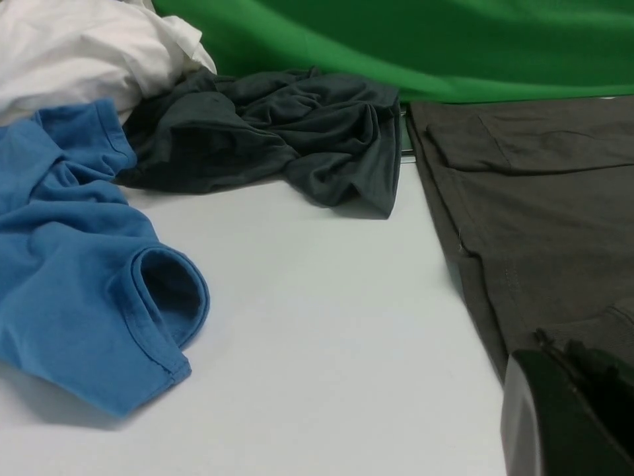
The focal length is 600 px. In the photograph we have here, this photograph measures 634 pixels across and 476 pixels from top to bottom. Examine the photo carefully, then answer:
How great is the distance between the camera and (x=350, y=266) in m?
0.41

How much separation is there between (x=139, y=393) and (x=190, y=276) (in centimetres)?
7.5

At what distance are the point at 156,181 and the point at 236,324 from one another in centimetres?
19.5

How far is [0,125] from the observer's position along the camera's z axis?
480 mm

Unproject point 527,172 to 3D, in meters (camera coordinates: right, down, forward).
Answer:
(0.181, -0.056, 0.511)

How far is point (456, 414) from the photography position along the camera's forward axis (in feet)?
0.98

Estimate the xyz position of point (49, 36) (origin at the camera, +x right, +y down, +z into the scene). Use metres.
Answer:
(-0.213, -0.160, 0.486)

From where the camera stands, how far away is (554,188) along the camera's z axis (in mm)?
489

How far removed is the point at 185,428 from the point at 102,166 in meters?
0.24

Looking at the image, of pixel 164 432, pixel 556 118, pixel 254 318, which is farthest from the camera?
pixel 556 118

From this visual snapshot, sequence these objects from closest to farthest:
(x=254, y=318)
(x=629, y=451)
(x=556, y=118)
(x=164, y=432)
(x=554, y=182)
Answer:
(x=629, y=451), (x=164, y=432), (x=254, y=318), (x=554, y=182), (x=556, y=118)

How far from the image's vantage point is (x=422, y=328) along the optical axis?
355mm

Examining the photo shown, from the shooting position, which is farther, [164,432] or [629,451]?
[164,432]

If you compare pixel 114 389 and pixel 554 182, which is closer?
pixel 114 389

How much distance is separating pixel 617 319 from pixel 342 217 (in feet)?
0.68

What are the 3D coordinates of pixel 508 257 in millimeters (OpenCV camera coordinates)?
(133, 13, 410)

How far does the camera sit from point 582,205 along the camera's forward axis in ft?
1.53

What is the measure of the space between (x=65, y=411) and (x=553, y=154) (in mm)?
442

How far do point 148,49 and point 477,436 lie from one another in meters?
0.41

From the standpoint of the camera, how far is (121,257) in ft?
1.16

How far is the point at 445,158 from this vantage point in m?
0.54

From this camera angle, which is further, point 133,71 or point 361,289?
point 133,71

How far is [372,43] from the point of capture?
61.7cm
